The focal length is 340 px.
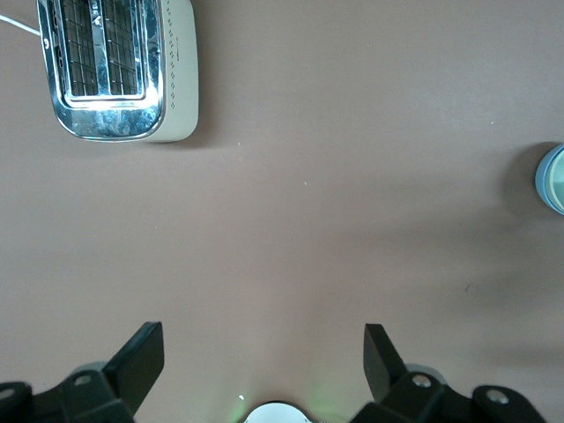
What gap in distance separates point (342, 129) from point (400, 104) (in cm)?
10.8

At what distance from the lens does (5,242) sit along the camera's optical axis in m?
0.670

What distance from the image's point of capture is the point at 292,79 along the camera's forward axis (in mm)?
588

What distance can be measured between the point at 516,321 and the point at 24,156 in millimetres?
993

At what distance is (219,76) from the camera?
59.2cm

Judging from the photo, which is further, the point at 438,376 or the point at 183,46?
the point at 438,376

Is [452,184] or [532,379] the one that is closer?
[452,184]

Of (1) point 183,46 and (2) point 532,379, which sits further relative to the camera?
(2) point 532,379

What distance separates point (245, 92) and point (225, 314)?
425mm

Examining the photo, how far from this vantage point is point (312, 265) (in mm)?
654

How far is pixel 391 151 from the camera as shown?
0.605 meters

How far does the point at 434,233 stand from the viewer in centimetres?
63.1

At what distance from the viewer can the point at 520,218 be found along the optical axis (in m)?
0.619

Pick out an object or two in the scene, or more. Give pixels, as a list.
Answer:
- bowls [553, 181]

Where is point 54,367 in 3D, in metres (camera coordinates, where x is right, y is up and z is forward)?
(-0.492, -0.324, 0.723)

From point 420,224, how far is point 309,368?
1.201 ft

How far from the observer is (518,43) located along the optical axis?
0.562 m

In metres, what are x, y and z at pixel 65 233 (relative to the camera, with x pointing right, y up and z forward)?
(-0.428, -0.035, 0.662)
